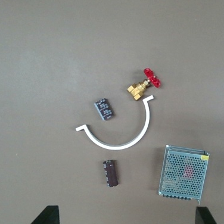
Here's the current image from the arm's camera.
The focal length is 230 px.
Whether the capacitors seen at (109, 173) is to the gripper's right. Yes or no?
no
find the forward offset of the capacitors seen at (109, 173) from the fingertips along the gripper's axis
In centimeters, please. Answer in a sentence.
Looking down the gripper's axis, the fingertips are behind the capacitors seen at (109, 173) by 39.4 centimeters.
